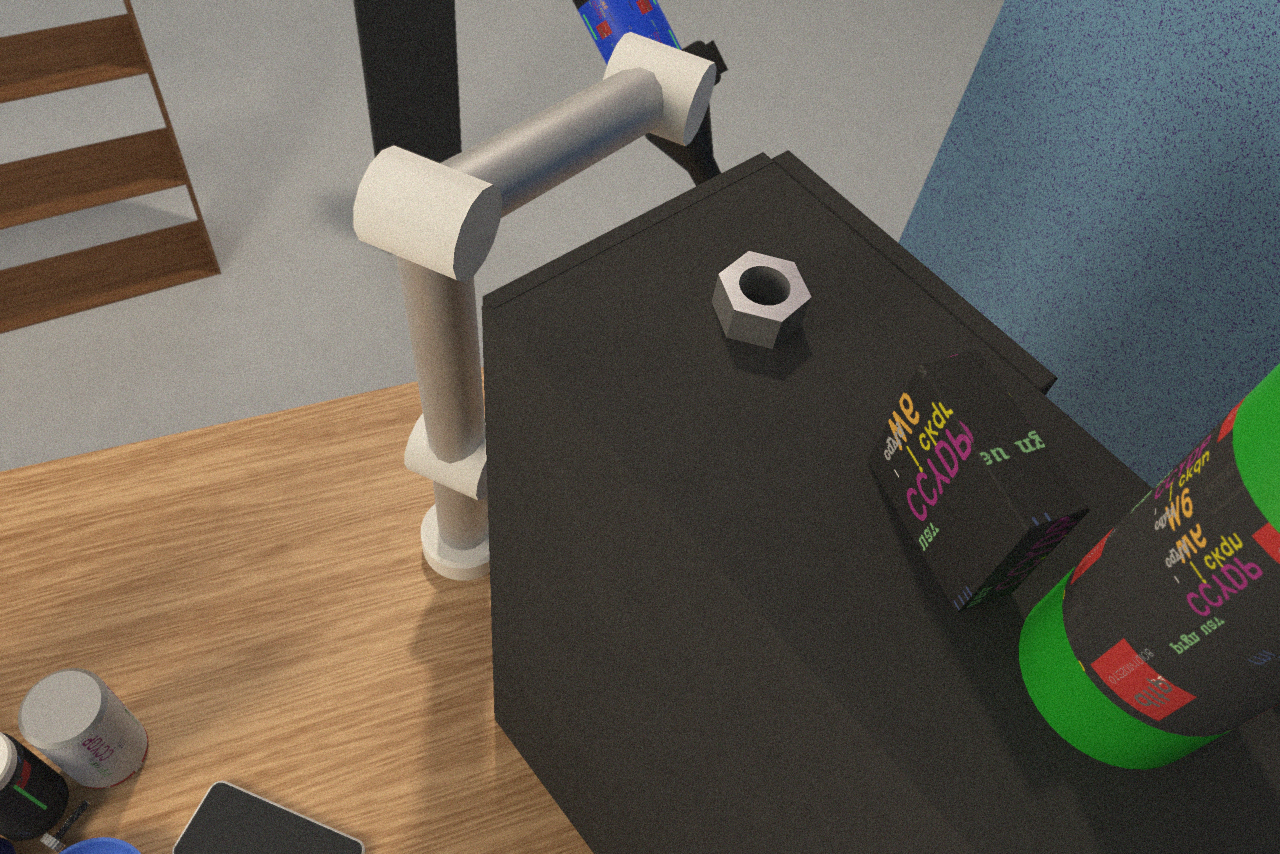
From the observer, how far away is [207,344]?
85.66 inches

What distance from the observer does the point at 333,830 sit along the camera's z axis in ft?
2.958

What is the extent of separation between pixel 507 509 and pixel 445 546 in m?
0.438

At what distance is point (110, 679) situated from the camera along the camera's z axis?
3.153ft

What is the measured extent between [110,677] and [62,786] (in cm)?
10.6

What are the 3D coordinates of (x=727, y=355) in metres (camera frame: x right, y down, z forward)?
(0.041, -0.033, 0.487)

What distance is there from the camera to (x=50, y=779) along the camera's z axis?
2.826 ft

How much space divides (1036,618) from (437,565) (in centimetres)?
72.1

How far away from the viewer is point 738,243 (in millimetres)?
528

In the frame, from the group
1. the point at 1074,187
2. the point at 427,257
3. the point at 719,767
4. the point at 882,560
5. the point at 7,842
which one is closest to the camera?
the point at 882,560

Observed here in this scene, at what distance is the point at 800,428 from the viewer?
18.44 inches

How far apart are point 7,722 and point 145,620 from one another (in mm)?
137

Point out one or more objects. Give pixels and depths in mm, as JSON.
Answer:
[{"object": "can", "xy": [83, 728], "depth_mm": 817}, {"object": "bolt", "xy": [64, 829], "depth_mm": 875}]

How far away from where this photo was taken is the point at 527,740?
35.63 inches

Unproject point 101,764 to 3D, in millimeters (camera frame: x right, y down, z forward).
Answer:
(-444, 278, 862)

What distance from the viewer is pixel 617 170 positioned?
8.516ft

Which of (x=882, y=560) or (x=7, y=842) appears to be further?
(x=7, y=842)

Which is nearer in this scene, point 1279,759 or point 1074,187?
point 1279,759
